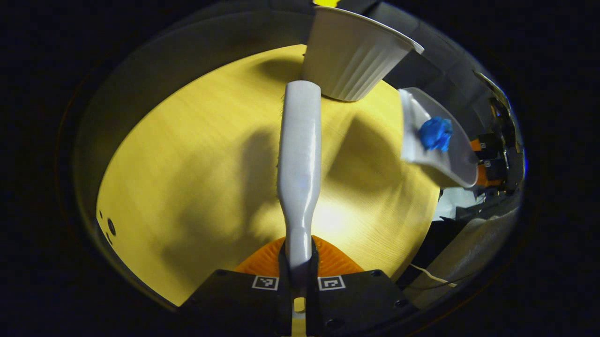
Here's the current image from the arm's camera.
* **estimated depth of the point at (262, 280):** 5.8cm
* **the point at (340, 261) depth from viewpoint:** 7.9cm
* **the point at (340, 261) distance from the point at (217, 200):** 15.4cm
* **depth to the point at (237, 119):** 19.6cm
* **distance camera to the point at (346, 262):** 7.8cm
